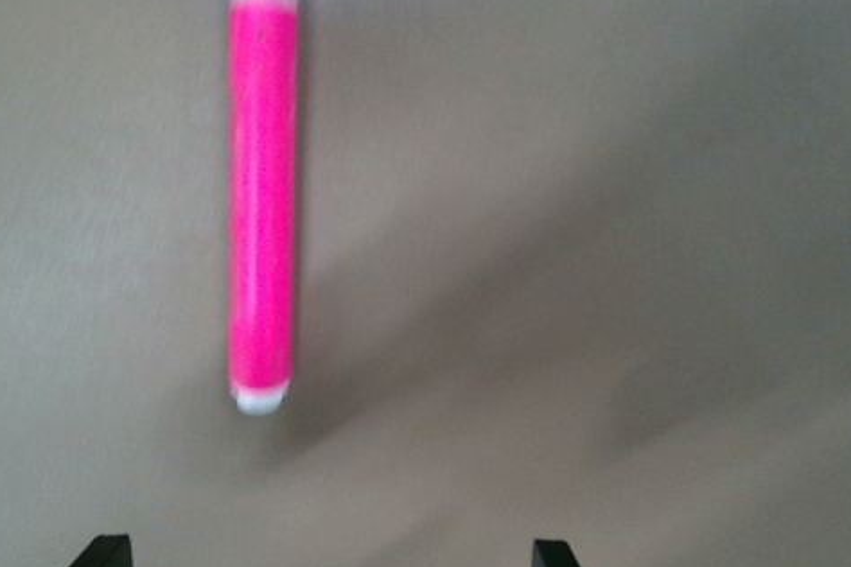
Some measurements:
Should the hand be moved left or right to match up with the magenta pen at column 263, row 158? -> Left.
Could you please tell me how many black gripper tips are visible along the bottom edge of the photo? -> There are two black gripper tips visible along the bottom edge.
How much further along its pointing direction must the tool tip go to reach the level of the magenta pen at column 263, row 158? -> 0.6 in.
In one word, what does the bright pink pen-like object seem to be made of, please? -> Plastic
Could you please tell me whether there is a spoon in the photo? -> No, there is no spoon in the photo.
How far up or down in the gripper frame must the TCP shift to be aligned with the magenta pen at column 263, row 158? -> 3.7 in up.
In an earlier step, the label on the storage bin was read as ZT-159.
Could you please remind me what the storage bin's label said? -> The storage bin's label said ZT-159.
